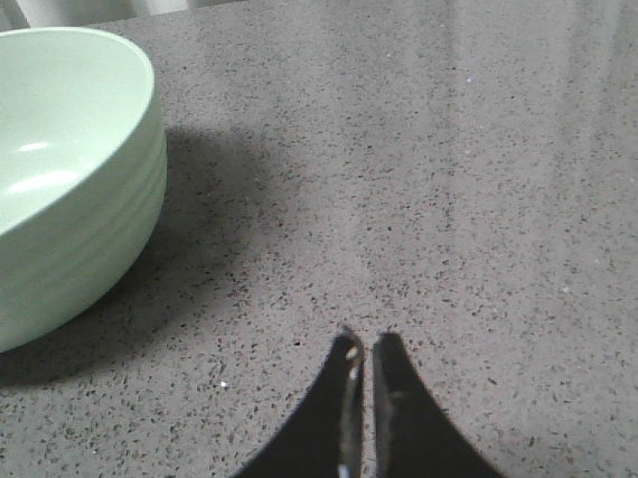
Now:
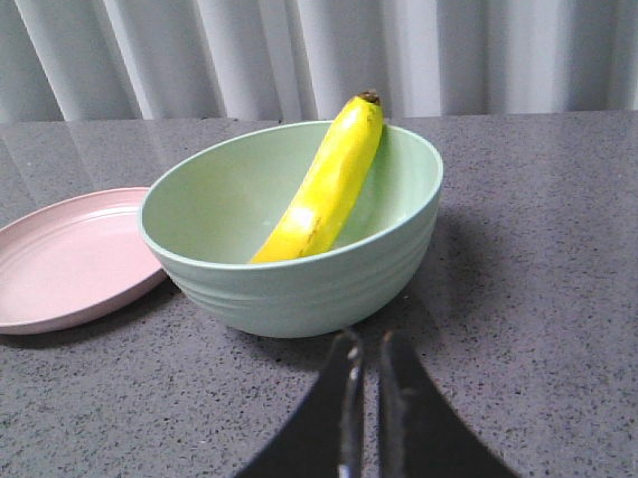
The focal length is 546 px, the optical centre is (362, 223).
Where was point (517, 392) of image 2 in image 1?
[296, 343]
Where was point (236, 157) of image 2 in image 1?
out of view
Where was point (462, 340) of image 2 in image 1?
[230, 294]
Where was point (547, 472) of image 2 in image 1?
hidden
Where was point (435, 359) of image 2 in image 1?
[198, 328]
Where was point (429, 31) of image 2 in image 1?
out of view
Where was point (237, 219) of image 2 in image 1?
out of view
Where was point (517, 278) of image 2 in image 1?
[289, 199]
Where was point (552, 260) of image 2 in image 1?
[326, 168]
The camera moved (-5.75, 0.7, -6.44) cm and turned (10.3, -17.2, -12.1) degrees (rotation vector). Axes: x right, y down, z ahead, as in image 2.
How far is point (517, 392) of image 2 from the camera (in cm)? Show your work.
Match in image 1: (296, 343)
Lens distortion: small
With the camera's turn undone = (296, 343) rotated by (-10.3, 17.2, 12.1) degrees = (425, 452)
Parallax in x = 425 - 517 = -92 px
Pixels from centre = 425 - 362 = 63 px
Depth = (focal length * move right - pixels from centre * move ahead) / parallax = (546 * (-5.75) - 63 * (-6.44)) / (-92) = (-3139.5 - (-405.72)) / (-92) = -2733.78 / (-92) = 29.7 cm
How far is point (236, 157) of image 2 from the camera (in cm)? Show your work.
Match in image 1: out of view, so can't triangulate
Depth: about 42.4 cm
